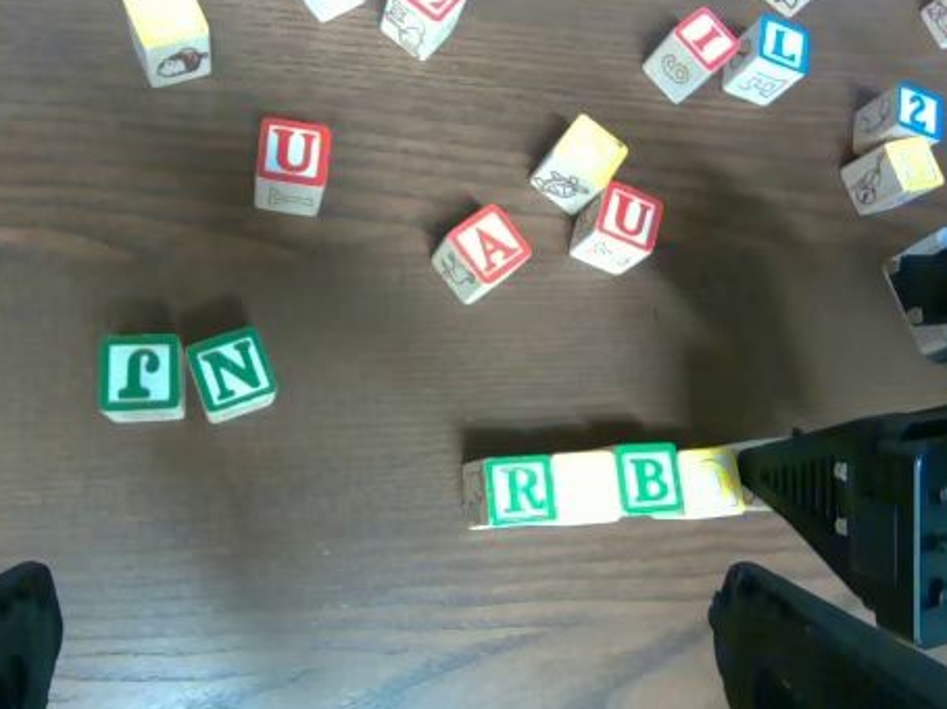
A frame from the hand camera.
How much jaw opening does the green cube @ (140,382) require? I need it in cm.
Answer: 3.1 cm
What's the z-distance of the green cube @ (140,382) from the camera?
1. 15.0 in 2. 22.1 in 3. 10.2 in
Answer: 3
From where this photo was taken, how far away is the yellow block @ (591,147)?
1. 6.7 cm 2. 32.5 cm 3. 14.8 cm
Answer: 2
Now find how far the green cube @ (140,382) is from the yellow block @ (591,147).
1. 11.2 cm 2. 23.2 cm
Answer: 2
